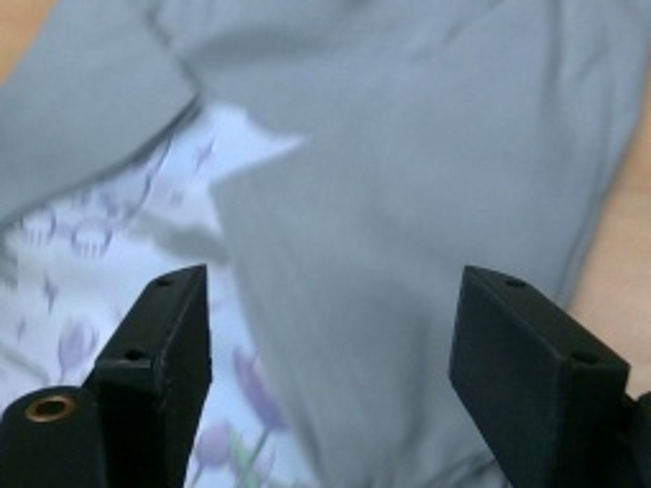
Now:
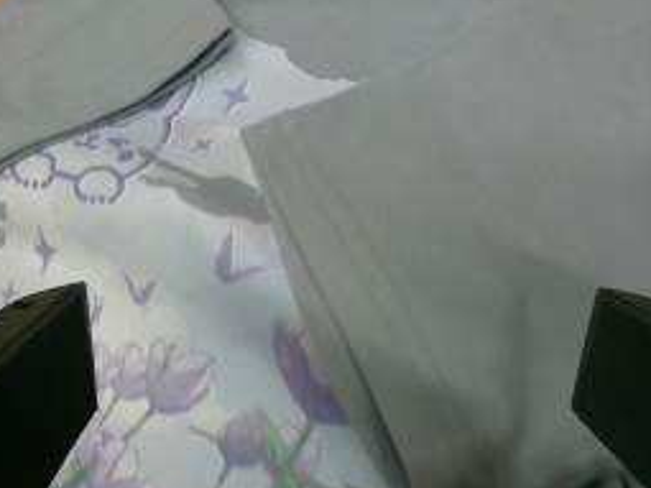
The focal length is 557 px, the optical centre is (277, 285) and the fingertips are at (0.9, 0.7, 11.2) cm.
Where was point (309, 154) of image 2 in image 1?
[262, 205]
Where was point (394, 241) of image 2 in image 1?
[326, 280]
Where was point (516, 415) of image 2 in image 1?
[415, 419]
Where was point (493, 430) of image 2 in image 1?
[396, 431]
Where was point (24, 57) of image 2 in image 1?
[29, 124]
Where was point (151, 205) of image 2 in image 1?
[135, 250]
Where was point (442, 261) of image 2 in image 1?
[363, 296]
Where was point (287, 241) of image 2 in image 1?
[242, 281]
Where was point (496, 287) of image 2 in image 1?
[404, 317]
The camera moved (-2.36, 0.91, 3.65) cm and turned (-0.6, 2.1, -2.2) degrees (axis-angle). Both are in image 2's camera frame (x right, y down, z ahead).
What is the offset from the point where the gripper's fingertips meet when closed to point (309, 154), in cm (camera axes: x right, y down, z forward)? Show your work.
In image 1: (262, 205)
Lens distortion: small
With the camera's turn undone = (262, 205) rotated by (0.6, -2.1, 2.2) degrees = (245, 198)
Shift in x = 245 - 309 = -64 px
Pixels from centre = 245 - 277 = -32 px
Depth = (focal length * move right - pixels from centre * move ahead) / shift = (557 * (-2.36) - (-32) * 3.65) / (-64) = (-1314.52 - (-116.8)) / (-64) = -1197.72 / (-64) = 18.7 cm
Right of the camera = (x - centre x) * depth / focal length = (309 - 277) * 18.7 / 557 = 1.1 cm
Down from the camera = (y - centre y) * depth / focal length = (154 - 285) * 18.7 / 557 = -4.4 cm
Offset = (right, down, depth) - fingertips = (1.1, -4.4, 18.7) - (0.9, 0.7, 11.2) = (0.2, -5.1, 7.5) cm
Between the fingers? no
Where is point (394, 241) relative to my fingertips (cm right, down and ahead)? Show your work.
In image 1: (326, 280)
Lens distortion: small
With the camera's turn undone = (326, 280) rotated by (0.6, -2.1, 2.2) degrees = (306, 276)
Shift in x = 306 - 394 = -88 px
Pixels from centre = 306 - 277 = 29 px
Depth = (focal length * move right - pixels from centre * move ahead) / shift = (557 * (-2.36) - 29 * 3.65) / (-88) = (-1314.52 - 105.85) / (-88) = -1420.37 / (-88) = 16.1 cm
Right of the camera = (x - centre x) * depth / focal length = (394 - 277) * 16.1 / 557 = 3.4 cm
Down from the camera = (y - centre y) * depth / focal length = (241 - 285) * 16.1 / 557 = -1.3 cm
Offset = (right, down, depth) - fingertips = (3.4, -1.3, 16.1) - (0.9, 0.7, 11.2) = (2.5, -2.0, 4.9) cm
Between the fingers? no
